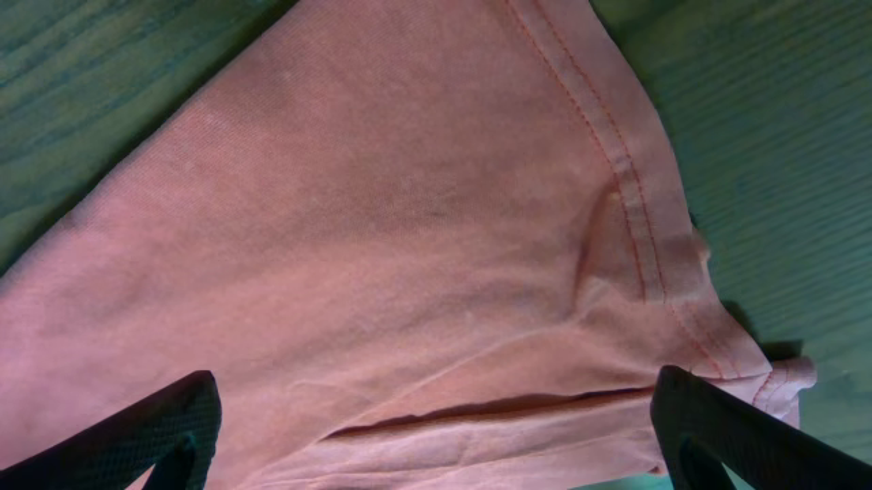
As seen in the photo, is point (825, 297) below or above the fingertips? Point (825, 297) appears above the fingertips in the photo.
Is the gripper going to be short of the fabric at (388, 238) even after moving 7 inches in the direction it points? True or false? false
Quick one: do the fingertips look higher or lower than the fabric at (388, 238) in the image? The fingertips are lower in the image.
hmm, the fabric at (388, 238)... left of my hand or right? Should be left.
